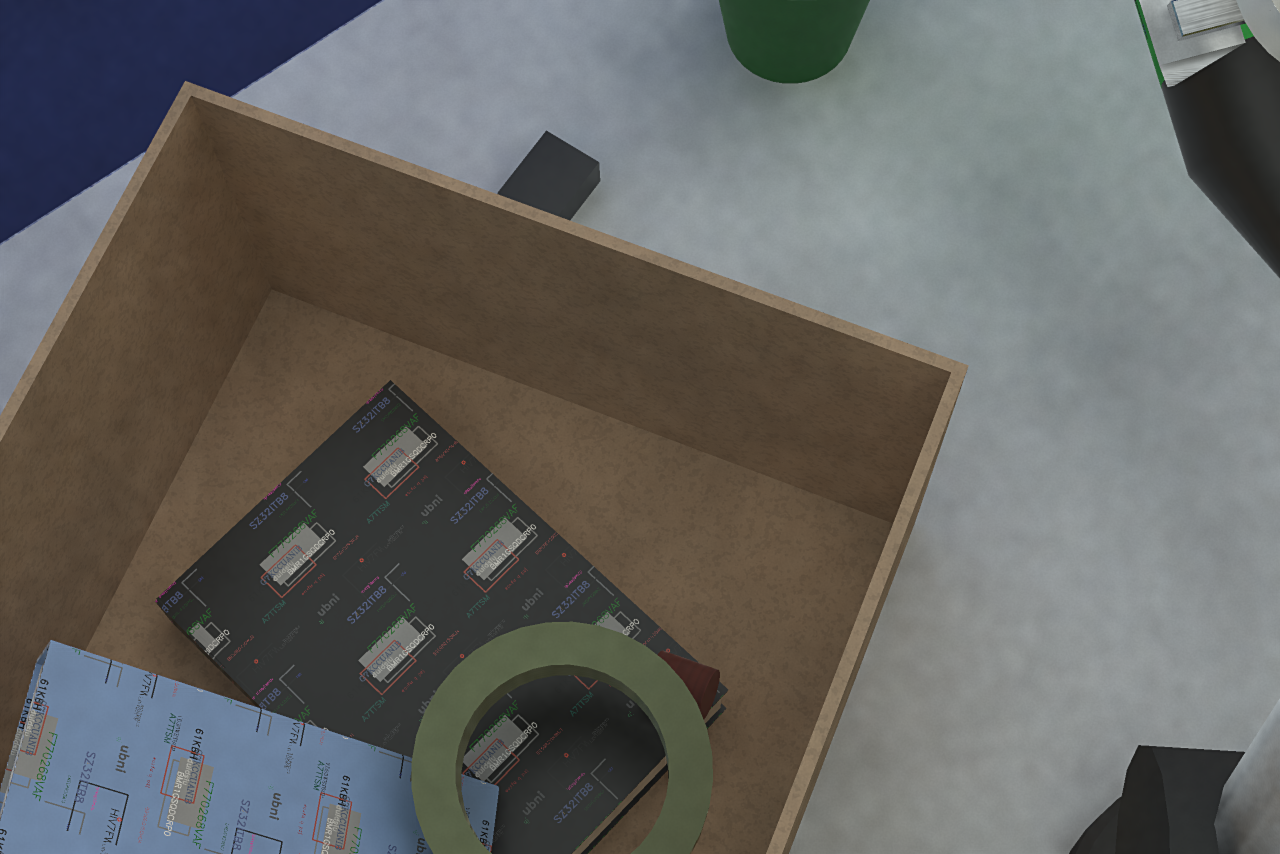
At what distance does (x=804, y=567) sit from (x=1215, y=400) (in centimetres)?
19.2

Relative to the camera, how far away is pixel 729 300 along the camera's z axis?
742mm

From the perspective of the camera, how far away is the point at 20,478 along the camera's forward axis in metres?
0.745

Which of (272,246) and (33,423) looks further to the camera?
(272,246)

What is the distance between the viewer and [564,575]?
841 millimetres

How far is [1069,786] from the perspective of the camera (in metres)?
0.842

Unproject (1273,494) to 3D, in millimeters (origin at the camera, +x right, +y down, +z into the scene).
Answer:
(265, 28, 885)

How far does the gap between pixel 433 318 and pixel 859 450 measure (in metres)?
0.187

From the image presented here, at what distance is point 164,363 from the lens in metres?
0.834

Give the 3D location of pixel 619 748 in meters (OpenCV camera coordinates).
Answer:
(-0.008, 0.124, 0.815)

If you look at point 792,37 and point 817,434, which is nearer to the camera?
point 817,434

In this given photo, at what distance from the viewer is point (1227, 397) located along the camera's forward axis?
35.48 inches

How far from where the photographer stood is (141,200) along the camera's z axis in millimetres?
758

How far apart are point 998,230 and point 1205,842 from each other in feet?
1.120

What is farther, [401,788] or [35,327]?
[35,327]

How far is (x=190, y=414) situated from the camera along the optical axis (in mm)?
882

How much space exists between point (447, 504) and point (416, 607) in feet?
0.145
